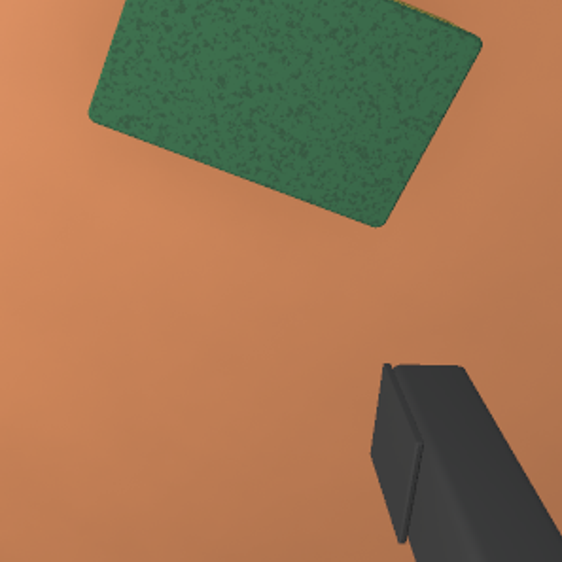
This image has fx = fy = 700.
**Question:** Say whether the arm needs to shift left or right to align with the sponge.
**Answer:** The sponge? right.

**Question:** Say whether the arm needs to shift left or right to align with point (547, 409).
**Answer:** Point (547, 409)? right.

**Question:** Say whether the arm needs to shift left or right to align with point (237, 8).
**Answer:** Point (237, 8)? right.

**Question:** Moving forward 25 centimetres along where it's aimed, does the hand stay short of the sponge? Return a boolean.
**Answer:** false

